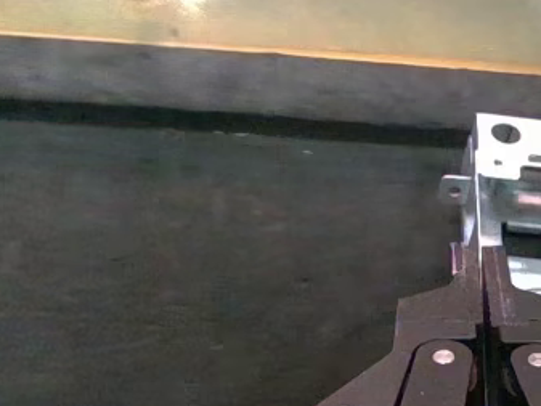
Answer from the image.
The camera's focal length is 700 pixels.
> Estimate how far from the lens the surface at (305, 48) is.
21.4cm.
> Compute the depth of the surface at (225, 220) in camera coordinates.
18.6cm.
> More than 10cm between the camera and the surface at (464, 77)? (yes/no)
Yes.
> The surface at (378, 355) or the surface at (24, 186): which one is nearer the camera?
The surface at (378, 355).
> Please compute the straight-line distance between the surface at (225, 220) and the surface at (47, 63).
6.5cm.
